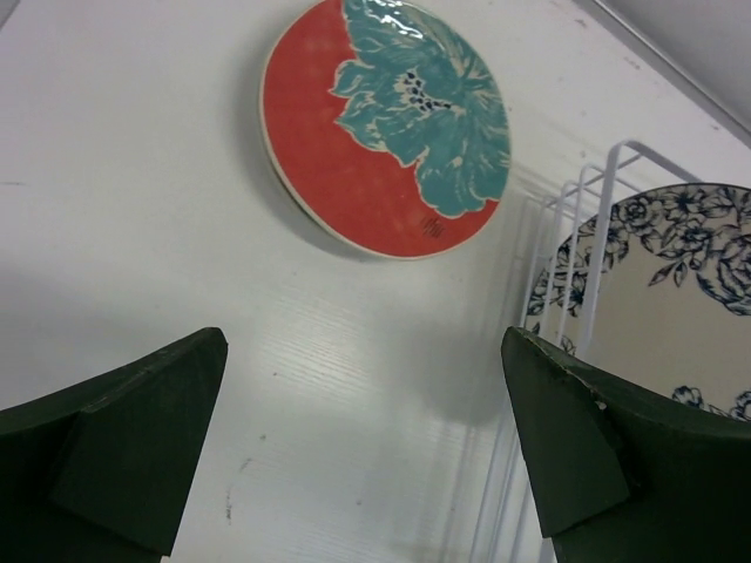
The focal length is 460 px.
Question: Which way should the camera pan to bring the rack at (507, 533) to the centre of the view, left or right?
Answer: right

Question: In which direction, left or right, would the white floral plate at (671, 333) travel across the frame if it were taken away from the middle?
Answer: right

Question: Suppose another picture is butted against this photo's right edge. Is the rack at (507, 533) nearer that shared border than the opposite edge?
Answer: yes

